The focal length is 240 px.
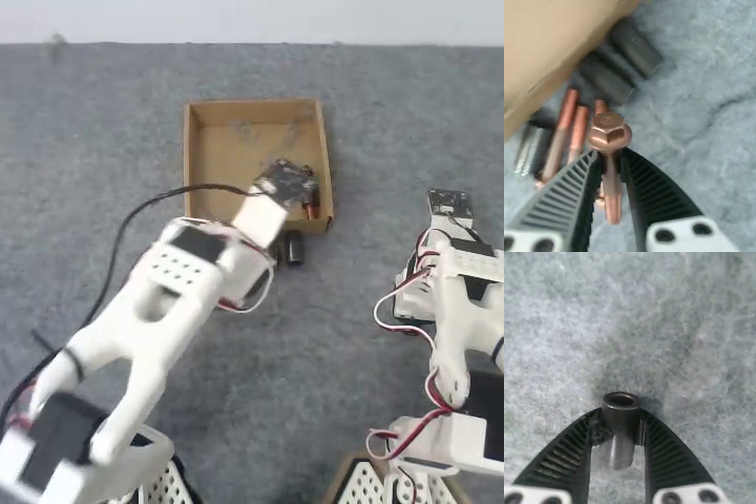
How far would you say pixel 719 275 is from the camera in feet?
0.322

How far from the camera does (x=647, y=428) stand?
0.109 metres

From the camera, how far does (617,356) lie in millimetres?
113

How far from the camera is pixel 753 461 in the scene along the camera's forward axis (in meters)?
0.135

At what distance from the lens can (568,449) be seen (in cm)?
9.6

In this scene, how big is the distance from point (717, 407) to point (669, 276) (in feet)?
0.224

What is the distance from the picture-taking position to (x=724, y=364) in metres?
0.113

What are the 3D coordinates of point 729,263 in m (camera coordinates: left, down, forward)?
(-0.040, -0.046, 0.096)

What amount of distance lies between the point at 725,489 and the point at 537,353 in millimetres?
132

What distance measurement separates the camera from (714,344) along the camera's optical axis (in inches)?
4.32

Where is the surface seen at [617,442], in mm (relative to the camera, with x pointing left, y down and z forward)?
(6, 30, 112)

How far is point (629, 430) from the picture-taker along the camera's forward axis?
0.363 ft

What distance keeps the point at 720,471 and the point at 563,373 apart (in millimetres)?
105

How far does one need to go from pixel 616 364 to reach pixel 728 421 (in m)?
0.066

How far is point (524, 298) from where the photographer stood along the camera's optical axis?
0.104 meters

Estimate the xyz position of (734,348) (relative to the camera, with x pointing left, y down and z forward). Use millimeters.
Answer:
(-48, -13, 110)

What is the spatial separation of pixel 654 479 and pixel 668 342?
0.193 feet
